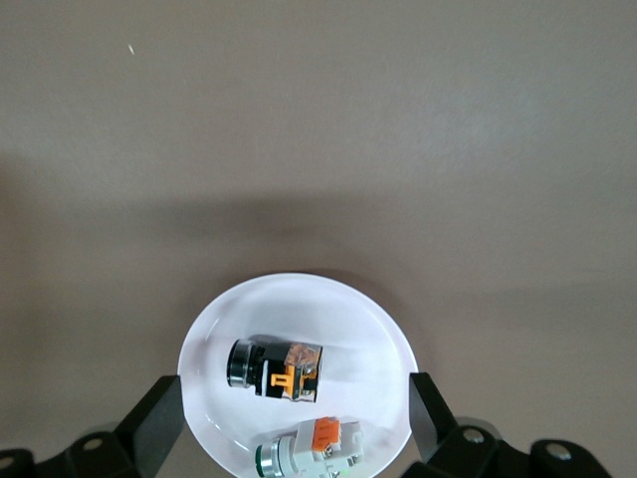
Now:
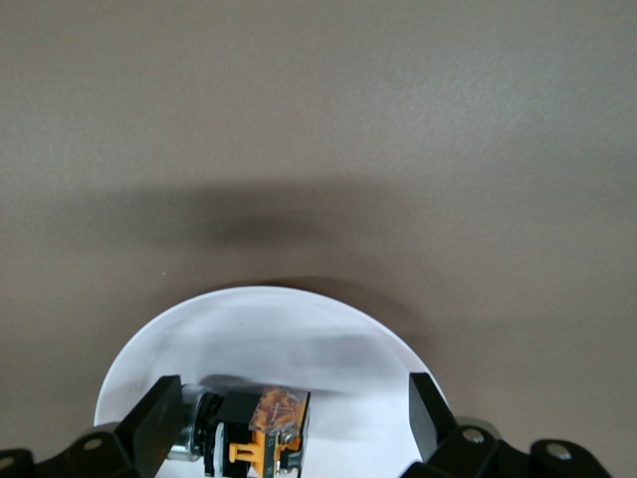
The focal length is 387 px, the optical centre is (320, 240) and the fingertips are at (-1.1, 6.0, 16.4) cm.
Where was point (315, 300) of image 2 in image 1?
[328, 284]
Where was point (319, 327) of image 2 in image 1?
[330, 302]
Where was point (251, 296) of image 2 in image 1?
[284, 280]
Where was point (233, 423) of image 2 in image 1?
[274, 360]
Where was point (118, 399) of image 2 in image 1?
[193, 349]
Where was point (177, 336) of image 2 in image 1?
[234, 307]
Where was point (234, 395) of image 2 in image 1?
[272, 347]
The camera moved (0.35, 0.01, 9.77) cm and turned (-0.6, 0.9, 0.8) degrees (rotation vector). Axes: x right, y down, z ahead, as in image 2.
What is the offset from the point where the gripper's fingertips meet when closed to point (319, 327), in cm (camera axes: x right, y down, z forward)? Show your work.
Same point in image 1: (330, 302)
Lens distortion: small
Corrected for the turn = (330, 302) rotated by (0.6, -0.9, -0.8) degrees = (325, 298)
Disparity in y = 298 - 327 = -29 px
Pixels from centre = 298 - 240 = 58 px
Depth = (focal length · move down - pixels from centre · move ahead) / disparity = (387 · 0.01 - 58 · 9.77) / (-29) = (3.87 - 566.66) / (-29) = -562.79 / (-29) = 19.4 cm
Right of the camera = (x - centre x) · depth / focal length = (319 - 320) · 19.4 / 387 = -0.1 cm
Down from the camera = (y - centre y) · depth / focal length = (327 - 240) · 19.4 / 387 = 4.4 cm
Offset = (right, down, depth) - fingertips = (-0.1, 4.4, 19.4) - (-1.1, 6.0, 16.4) = (1.0, -1.6, 3.0) cm
Between the fingers? no
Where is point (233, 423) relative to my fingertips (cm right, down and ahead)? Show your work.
Same point in image 1: (274, 360)
Lens distortion: small
Corrected for the turn = (274, 360) rotated by (0.6, -0.9, -0.8) degrees = (270, 356)
Disparity in y = 356 - 423 = -67 px
Pixels from centre = 356 - 240 = 116 px
Depth = (focal length · move down - pixels from centre · move ahead) / disparity = (387 · 0.01 - 116 · 9.77) / (-67) = (3.87 - 1133.32) / (-67) = -1129.45 / (-67) = 16.9 cm
Right of the camera = (x - centre x) · depth / focal length = (233 - 320) · 16.9 / 387 = -3.8 cm
Down from the camera = (y - centre y) · depth / focal length = (423 - 240) · 16.9 / 387 = 8.0 cm
Offset = (right, down, depth) - fingertips = (-3.8, 8.0, 16.9) - (-1.1, 6.0, 16.4) = (-2.7, 2.0, 0.5) cm
Between the fingers? no
